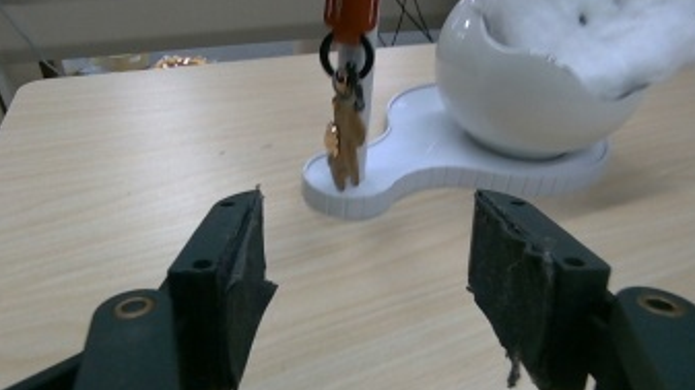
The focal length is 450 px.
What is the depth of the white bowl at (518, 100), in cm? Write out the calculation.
Actual size ≈ 11.6 cm
Edges: (438, 46), (599, 139)
Size in the image = sqrt((599 - 438)^2 + (139 - 46)^2) = 186 px
Distance = focal length * actual size / size in the image = 450 * 11.6 / 186 = 28.1 cm
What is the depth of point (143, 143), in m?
0.333
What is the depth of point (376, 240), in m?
0.249
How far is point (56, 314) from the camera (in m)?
0.195
